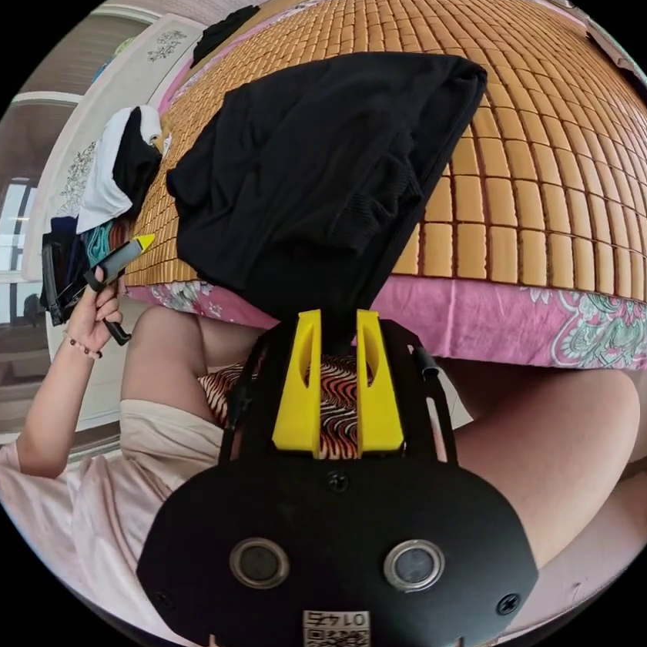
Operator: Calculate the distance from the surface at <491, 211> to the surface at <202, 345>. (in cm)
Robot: I'd say 60.3cm.
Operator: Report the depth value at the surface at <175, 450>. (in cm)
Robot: The depth is 23.9cm.
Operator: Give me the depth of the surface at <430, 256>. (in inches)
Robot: Looks like 6.0in.
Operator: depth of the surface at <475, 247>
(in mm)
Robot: Around 134mm.
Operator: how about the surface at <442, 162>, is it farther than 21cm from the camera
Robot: No
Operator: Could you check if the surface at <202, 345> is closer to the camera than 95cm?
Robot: Yes
